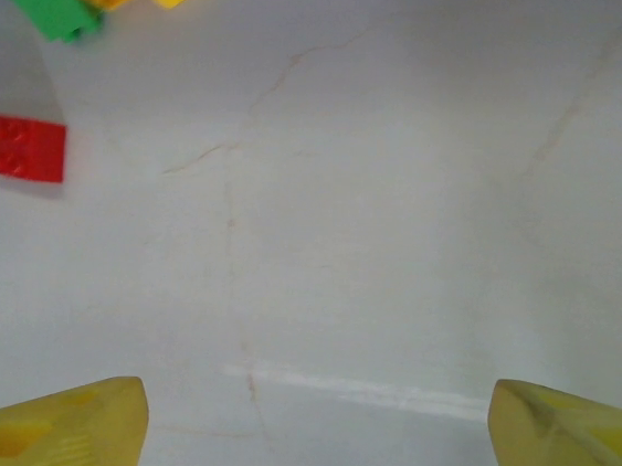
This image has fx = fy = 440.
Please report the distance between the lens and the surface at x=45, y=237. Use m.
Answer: 0.246 metres
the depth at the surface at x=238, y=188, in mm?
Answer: 196 millimetres
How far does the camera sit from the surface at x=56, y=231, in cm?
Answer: 24.2 centimetres
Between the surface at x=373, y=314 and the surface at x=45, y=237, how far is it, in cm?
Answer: 19.2 centimetres
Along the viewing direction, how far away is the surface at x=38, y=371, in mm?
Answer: 255 millimetres
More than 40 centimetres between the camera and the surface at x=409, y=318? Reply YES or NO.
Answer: NO
